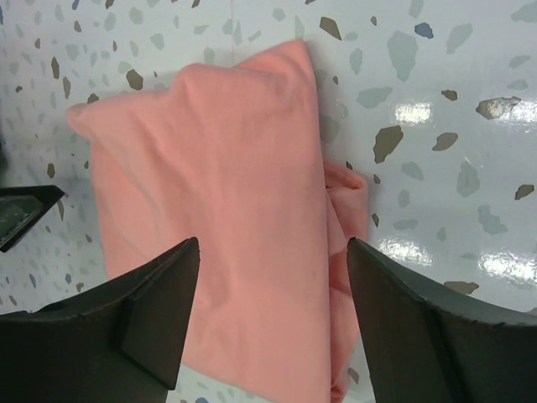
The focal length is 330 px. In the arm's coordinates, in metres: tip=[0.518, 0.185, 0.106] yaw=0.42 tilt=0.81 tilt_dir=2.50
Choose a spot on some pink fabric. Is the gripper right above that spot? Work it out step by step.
Pink fabric: at (211, 159)
Going straight down, the gripper lands at: (319, 218)
Error right in the picture ≈ -0.078 m
Error up in the picture ≈ 0.035 m
Picture right, in the arm's axes = (cos(yaw), sin(yaw)) = (cos(0.42), sin(0.42)) = (0.913, 0.408)
Picture up, in the arm's axes = (-sin(yaw), cos(yaw)) = (-0.408, 0.913)
Move = error right · picture right + error up · picture up = -0.078 · (0.913, 0.408) + 0.035 · (-0.408, 0.913) = (-0.085, 0.000) m
New position = tip + move = (0.518, 0.185) + (-0.085, 0.000) = (0.433, 0.185) m
Distance to move = √((-0.085)² + 0.000²) = 0.085 m
Lined up (within 0.02 m)? 0.085 ≥ 0.02, so no
